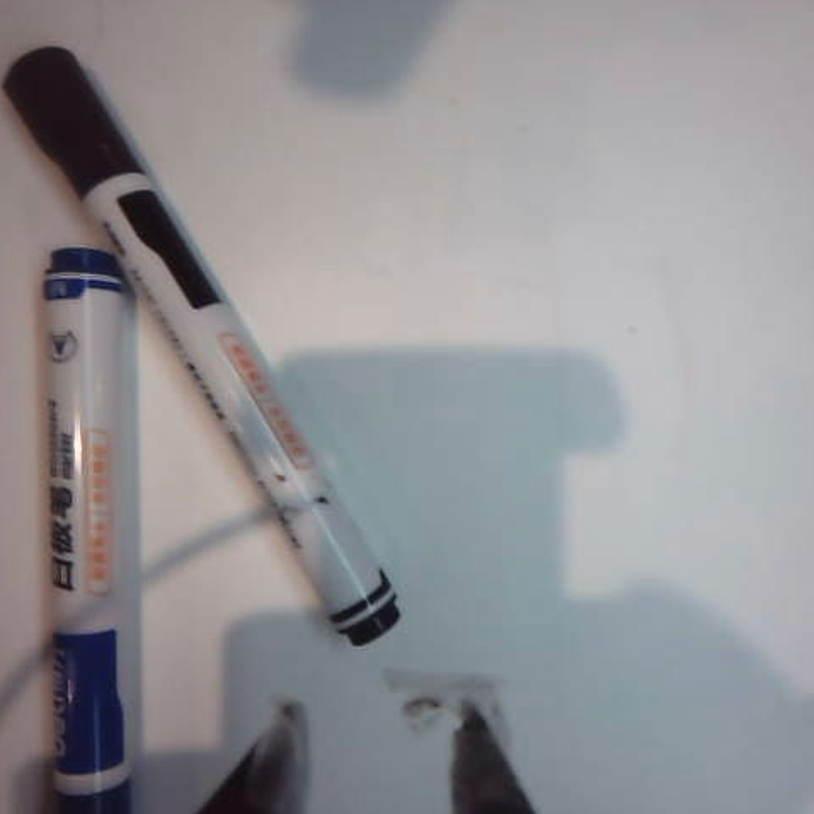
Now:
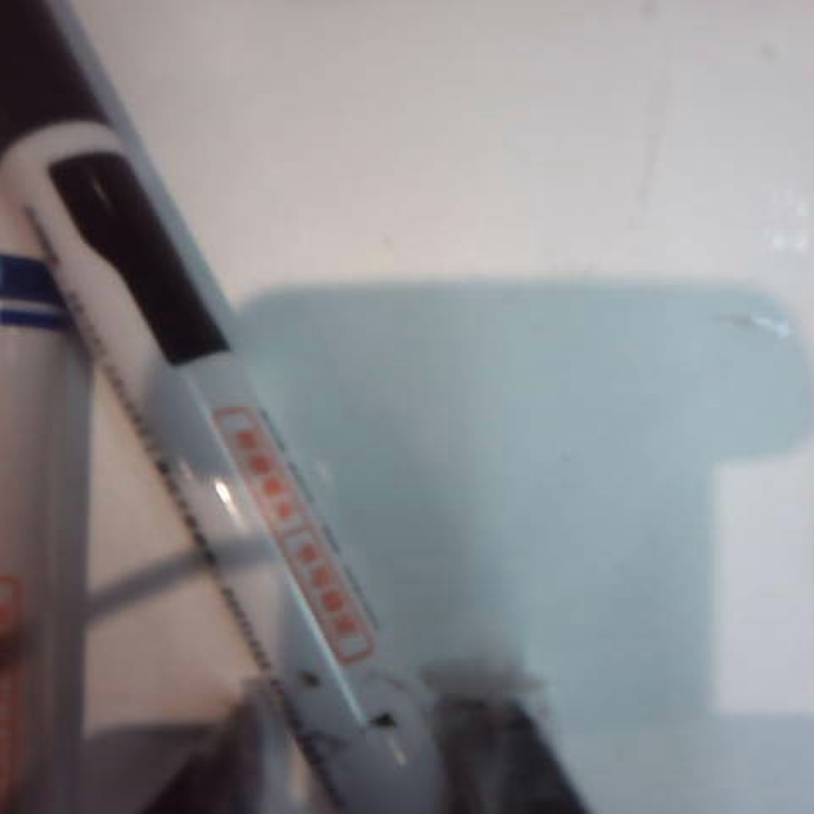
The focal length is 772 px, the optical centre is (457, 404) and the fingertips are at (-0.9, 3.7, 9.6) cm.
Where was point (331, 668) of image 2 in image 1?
[290, 471]
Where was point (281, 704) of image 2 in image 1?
[265, 495]
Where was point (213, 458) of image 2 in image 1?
[219, 361]
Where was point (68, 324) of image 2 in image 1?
[127, 288]
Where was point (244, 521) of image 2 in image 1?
[239, 393]
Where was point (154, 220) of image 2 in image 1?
[175, 228]
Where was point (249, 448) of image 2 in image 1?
[239, 355]
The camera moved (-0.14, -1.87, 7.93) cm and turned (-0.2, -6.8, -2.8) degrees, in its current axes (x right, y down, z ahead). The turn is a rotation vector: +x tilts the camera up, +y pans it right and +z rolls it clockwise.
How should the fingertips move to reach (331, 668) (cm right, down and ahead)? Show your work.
Match in image 1: (290, 471)
Lens distortion: small
Without the rotation = (290, 471) rotated by (0.2, 6.8, 2.8) degrees = (381, 461)
Shift in y = 461 - 668 = -207 px
Pixels from centre = 461 - 404 = 57 px
Depth = (focal length * move down - pixels from centre * move ahead) / shift = (772 * (-1.87) - 57 * 7.93) / (-207) = (-1443.64 - 452.01) / (-207) = -1895.65 / (-207) = 9.2 cm
Right of the camera = (x - centre x) * depth / focal length = (331 - 457) * 9.2 / 772 = -1.5 cm
Down from the camera = (y - centre y) * depth / focal length = (668 - 404) * 9.2 / 772 = 3.1 cm
Offset = (right, down, depth) - fingertips = (-1.5, 3.1, 9.2) - (-0.9, 3.7, 9.6) = (-0.6, -0.6, -0.4) cm
Is that point where the fingertips would close? yes
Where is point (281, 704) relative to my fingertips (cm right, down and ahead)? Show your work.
Match in image 1: (265, 495)
Lens distortion: small
Without the rotation = (265, 495) rotated by (0.2, 6.8, 2.8) degrees = (356, 483)
Shift in y = 483 - 704 = -221 px
Pixels from centre = 483 - 404 = 79 px
Depth = (focal length * move down - pixels from centre * move ahead) / shift = (772 * (-1.87) - 79 * 7.93) / (-221) = (-1443.64 - 626.47) / (-221) = -2070.11 / (-221) = 9.4 cm
Right of the camera = (x - centre x) * depth / focal length = (281 - 457) * 9.4 / 772 = -2.1 cm
Down from the camera = (y - centre y) * depth / focal length = (704 - 404) * 9.4 / 772 = 3.7 cm
Offset = (right, down, depth) - fingertips = (-2.1, 3.7, 9.4) - (-0.9, 3.7, 9.6) = (-1.2, 0.0, -0.2) cm
Is that point where the fingertips would close? yes
